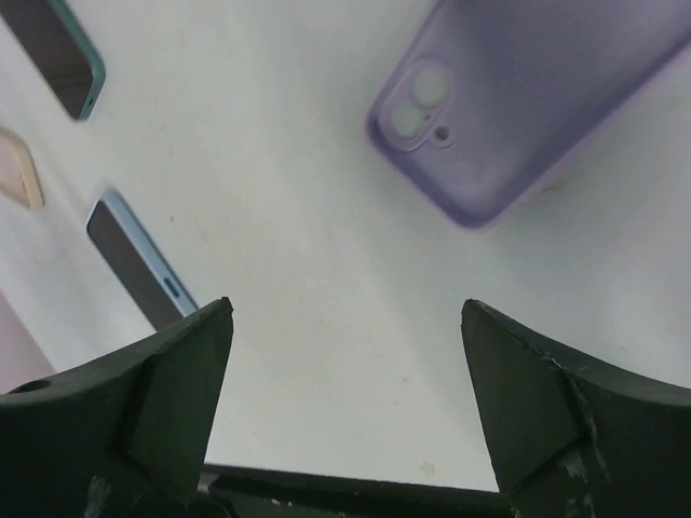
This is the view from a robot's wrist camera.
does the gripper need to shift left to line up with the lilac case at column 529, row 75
no
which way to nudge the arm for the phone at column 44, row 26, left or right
left
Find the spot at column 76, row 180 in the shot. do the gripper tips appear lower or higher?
lower
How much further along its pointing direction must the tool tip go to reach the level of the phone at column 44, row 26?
23.0 cm
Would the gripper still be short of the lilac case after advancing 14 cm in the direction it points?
no
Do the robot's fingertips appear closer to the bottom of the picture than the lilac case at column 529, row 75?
yes
